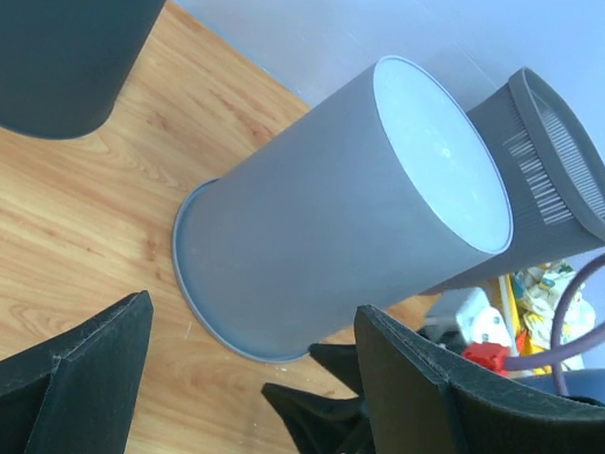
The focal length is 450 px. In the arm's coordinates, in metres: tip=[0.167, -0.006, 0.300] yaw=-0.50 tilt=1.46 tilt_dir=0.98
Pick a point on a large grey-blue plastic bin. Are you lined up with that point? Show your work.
Large grey-blue plastic bin: pixel (376, 199)
Going straight down, the gripper lands at: (31, 431)
Gap right in the picture ≈ 0.145 m
Gap up in the picture ≈ 0.148 m
Picture right, in the arm's axes = (cos(yaw), sin(yaw)) = (cos(-0.50), sin(-0.50)) = (0.878, -0.479)
Picture up, in the arm's axes = (-sin(yaw), cos(yaw)) = (0.479, 0.878)
Move = gap right · picture right + gap up · picture up = 0.145 · (0.878, -0.479) + 0.148 · (0.479, 0.878) = (0.198, 0.060) m
Goal = tip + move = (0.167, -0.006) + (0.198, 0.060) = (0.365, 0.054) m
Length of the move = √(0.198² + 0.060²) = 0.207 m
Lined up (within 0.02 m)? 0.207 ≥ 0.02, so no
